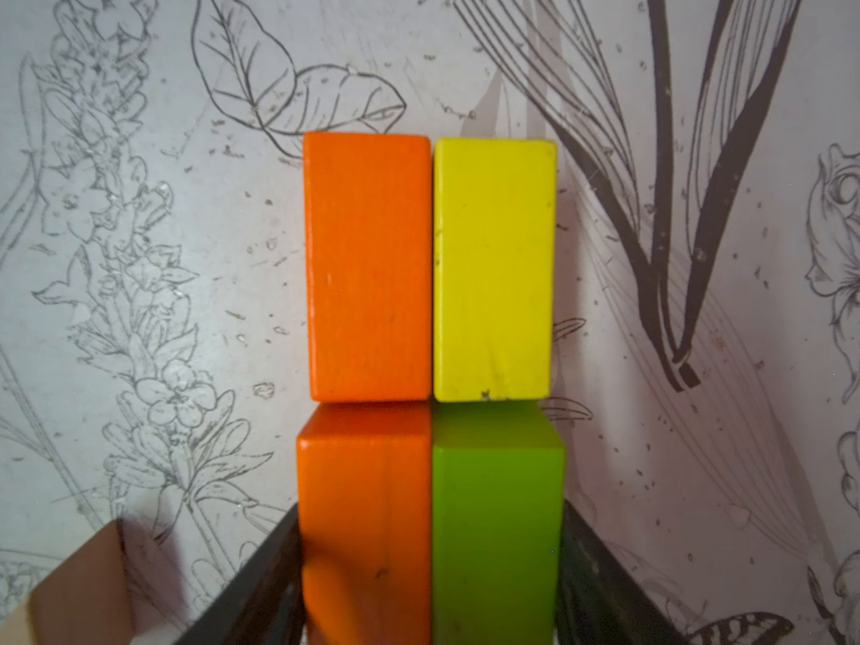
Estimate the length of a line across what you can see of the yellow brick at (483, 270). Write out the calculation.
True size ~ 2.9 cm
Opposite edges: (434, 270), (553, 272)
Size in pixels = sqrt((553 - 434)**2 + (272 - 270)**2) = 119 px
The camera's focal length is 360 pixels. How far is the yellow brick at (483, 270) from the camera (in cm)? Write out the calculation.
Distance from the camera = focal length * true size / size in pixels = 360 * 2.9 / 119 = 8.8 cm
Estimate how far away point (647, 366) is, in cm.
12.6
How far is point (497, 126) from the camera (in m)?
0.114
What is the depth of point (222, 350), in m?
0.115
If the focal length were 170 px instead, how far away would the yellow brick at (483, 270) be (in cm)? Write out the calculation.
Distance from the camera = focal length * true size / size in pixels = 170 * 2.9 / 119 = 4.1 cm
